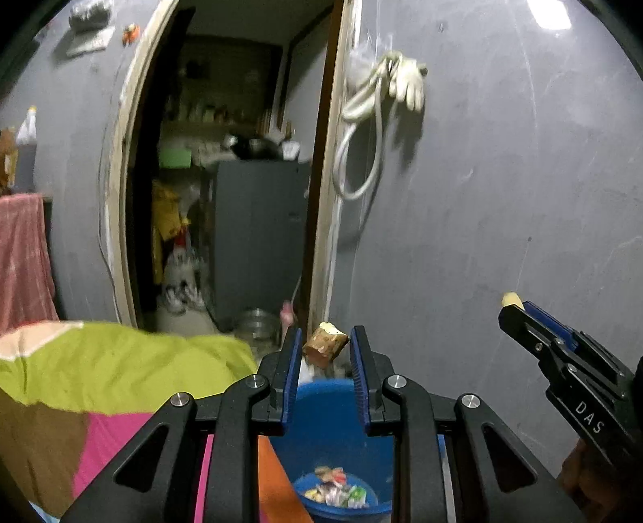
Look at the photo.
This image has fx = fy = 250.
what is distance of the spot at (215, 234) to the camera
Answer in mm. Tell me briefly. Roughly 1010mm from the viewpoint.
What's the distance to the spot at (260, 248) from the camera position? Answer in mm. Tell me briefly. Close to 1149mm.
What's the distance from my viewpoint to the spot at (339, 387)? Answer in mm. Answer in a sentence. The camera is 396mm from the spot at (339, 387).
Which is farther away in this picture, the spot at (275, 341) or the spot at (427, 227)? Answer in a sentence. The more distant is the spot at (275, 341).
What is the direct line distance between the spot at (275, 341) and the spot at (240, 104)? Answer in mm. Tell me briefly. Close to 1787mm.
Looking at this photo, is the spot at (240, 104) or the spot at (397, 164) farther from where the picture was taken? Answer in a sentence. I'd go with the spot at (240, 104).
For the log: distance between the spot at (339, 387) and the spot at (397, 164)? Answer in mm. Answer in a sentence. It's about 665mm.
